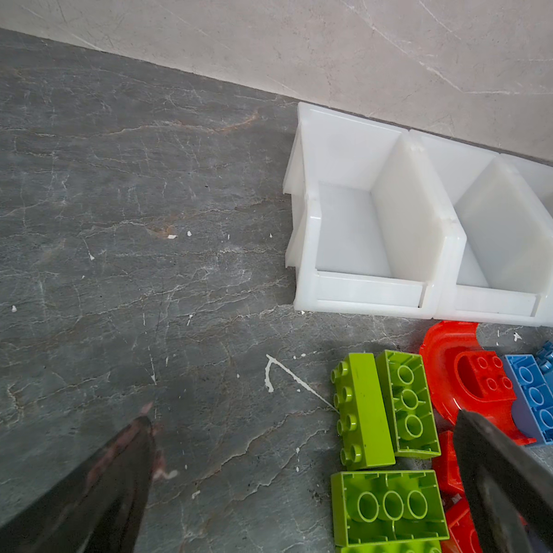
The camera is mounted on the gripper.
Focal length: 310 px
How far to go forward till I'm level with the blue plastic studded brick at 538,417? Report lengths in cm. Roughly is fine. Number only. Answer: 10
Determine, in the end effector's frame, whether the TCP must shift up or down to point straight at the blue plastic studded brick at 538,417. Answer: down
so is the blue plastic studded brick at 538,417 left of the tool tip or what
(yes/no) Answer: no
